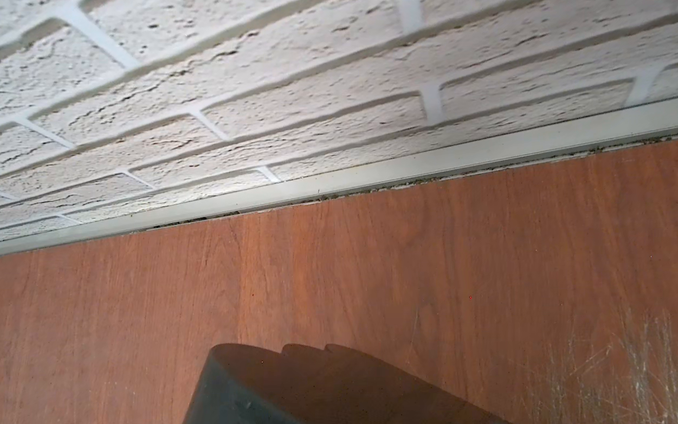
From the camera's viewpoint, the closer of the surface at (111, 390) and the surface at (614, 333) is the surface at (614, 333).
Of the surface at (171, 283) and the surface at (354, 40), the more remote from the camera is the surface at (171, 283).
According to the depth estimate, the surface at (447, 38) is 0.223 m from the camera.
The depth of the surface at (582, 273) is 0.246 m.
